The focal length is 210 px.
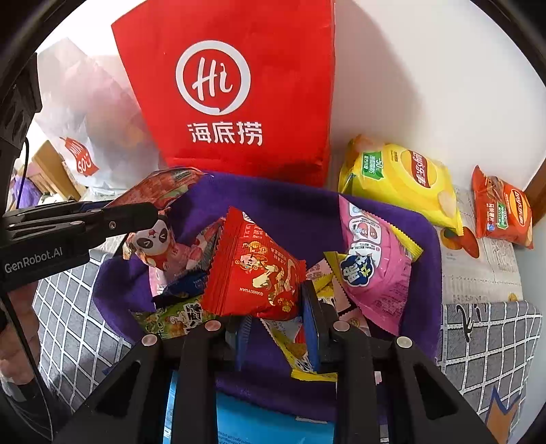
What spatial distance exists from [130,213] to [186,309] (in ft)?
0.28

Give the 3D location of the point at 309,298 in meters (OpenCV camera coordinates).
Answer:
(0.015, 0.032, 0.098)

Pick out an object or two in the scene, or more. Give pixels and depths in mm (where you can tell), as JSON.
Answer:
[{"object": "orange-red chip bag", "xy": [502, 208]}, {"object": "pink packet", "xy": [375, 266], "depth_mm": 137}, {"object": "red packet", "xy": [256, 266], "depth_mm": 93}, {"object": "panda packet", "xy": [155, 242], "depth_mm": 169}, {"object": "yellow chip bag", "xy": [403, 180], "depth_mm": 216}, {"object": "bin", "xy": [290, 208], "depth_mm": 241}]

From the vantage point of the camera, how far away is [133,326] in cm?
14.9

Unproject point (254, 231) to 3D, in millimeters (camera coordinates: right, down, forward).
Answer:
(-11, -1, 102)

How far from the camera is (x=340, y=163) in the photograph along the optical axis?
0.939 ft

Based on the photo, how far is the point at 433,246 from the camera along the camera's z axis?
0.18 m

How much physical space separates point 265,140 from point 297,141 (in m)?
0.03

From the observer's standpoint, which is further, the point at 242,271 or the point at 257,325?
the point at 257,325

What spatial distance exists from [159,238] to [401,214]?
246mm

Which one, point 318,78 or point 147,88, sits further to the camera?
point 147,88

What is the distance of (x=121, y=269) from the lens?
193 millimetres

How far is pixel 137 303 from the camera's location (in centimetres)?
18.9

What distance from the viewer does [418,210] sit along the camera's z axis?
0.691 feet

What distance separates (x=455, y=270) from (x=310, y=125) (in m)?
0.24

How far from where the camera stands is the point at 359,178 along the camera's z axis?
222mm

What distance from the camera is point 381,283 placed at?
0.14m

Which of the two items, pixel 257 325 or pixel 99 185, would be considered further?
pixel 99 185
